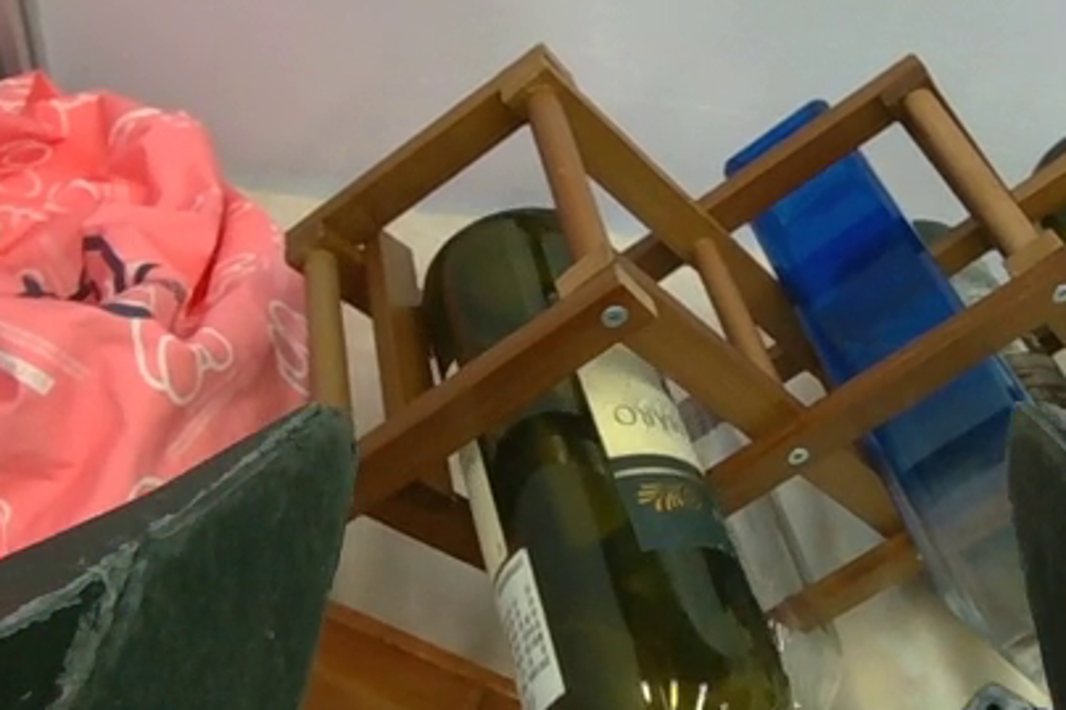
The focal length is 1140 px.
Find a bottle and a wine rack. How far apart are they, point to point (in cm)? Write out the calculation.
Bottle: at (653, 682), depth: about 30.0 cm
Wine rack: at (729, 362), depth: about 36.8 cm
Gap across the image: about 8.3 cm
Depth gap = 36.8 - 30.0 = 6.8 cm
Distance = sqrt(gap across the image^2 + depth gap^2) = sqrt(8.3^2 + 6.8^2) = 10.7 cm
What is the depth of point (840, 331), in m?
0.46
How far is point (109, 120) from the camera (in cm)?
59.2
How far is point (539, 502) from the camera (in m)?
0.34
